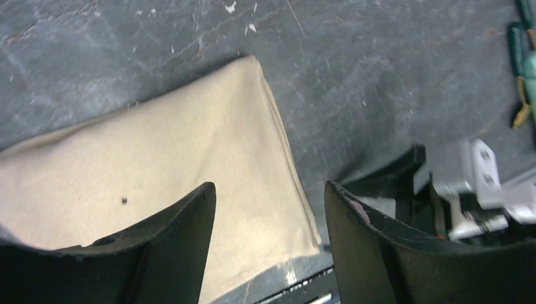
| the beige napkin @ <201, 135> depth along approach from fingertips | 4in |
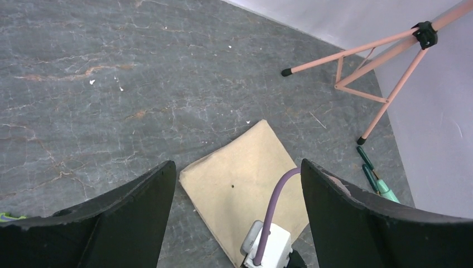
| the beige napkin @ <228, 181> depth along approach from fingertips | 6in |
